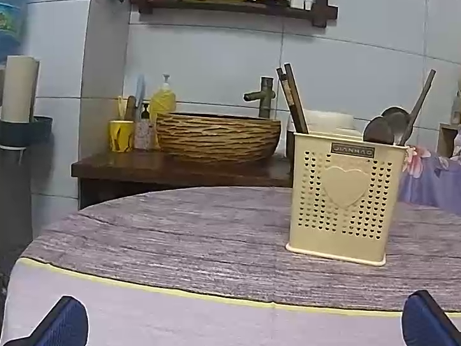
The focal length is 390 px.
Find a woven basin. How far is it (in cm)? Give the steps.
Location: (204, 138)
Edges: (217, 162), (219, 115)
Span in pixels = √((219 - 217)² + (162 - 115)²) = 47 px
True span ≈ 12.7 cm
Depth = focal length × true span / span in pixels = 390 × 12.7 / 47 = 105.4 cm
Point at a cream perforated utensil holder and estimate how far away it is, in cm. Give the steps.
Location: (345, 181)
Edges: (292, 192), (393, 206)
Span in pixels = √((393 - 292)² + (206 - 192)²) = 102 px
True span ≈ 12.9 cm
Depth = focal length × true span / span in pixels = 390 × 12.9 / 102 = 49.3 cm
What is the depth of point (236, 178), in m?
1.021
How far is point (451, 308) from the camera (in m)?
0.361
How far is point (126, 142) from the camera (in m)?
1.294
